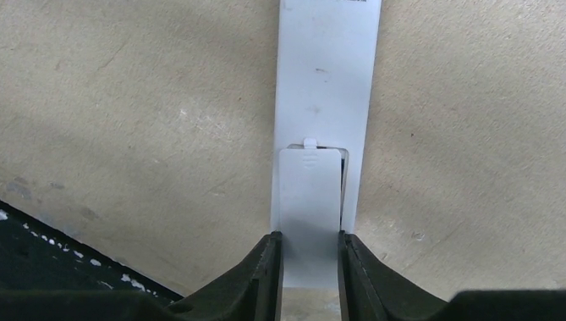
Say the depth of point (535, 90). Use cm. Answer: 14.1 centimeters
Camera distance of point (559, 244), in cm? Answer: 15.7 centimeters
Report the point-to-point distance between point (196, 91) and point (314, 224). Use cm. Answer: 7.7 centimeters
